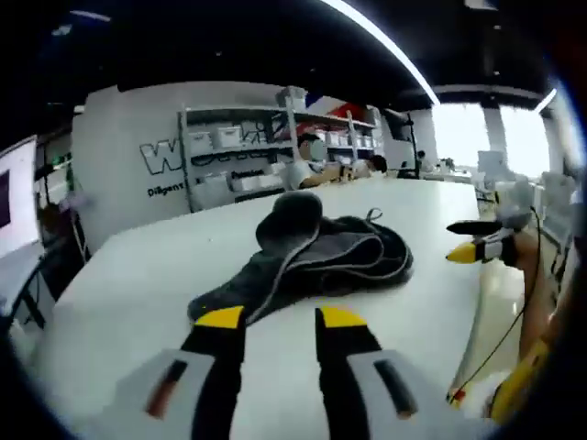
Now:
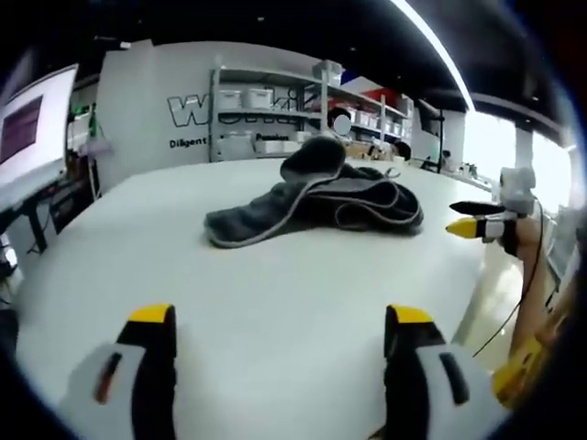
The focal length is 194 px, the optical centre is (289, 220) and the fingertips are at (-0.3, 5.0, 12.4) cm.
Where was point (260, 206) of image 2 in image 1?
[242, 289]
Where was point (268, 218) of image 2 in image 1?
[251, 302]
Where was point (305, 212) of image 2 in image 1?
[288, 285]
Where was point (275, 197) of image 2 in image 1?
[254, 277]
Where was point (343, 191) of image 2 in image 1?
[324, 259]
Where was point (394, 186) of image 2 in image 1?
[378, 240]
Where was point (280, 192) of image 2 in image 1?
[258, 269]
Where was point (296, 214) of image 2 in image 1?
[279, 290]
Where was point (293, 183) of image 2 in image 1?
[270, 259]
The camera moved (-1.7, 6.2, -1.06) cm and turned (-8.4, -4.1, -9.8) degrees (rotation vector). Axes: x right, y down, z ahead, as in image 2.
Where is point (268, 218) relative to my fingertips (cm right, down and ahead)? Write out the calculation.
Same point in image 1: (251, 302)
Lens distortion: too large to triangulate
Depth ≈ 25.0 cm
Right of the camera = (x − centre x) × depth ÷ focal length = (268 − 289) × 25.0 ÷ 194 = -2.7 cm
Down from the camera = (y − centre y) × depth ÷ focal length = (218 − 220) × 25.0 ÷ 194 = -0.3 cm
Offset = (right, down, depth) − fingertips = (-2.7, -0.3, 25.0) − (-0.3, 5.0, 12.4) = (-2.4, -5.3, 12.6) cm
Between the fingers? no
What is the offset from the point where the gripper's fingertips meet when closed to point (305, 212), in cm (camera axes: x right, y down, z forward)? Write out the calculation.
Same point in image 1: (288, 285)
Lens distortion: too large to triangulate
Depth ≈ 30.0 cm
Right of the camera = (x − centre x) × depth ÷ focal length = (305 − 289) × 30.0 ÷ 194 = 2.5 cm
Down from the camera = (y − centre y) × depth ÷ focal length = (212 − 220) × 30.0 ÷ 194 = -1.2 cm
Offset = (right, down, depth) − fingertips = (2.5, -1.2, 30.0) − (-0.3, 5.0, 12.4) = (2.8, -6.2, 17.6) cm
Between the fingers? no
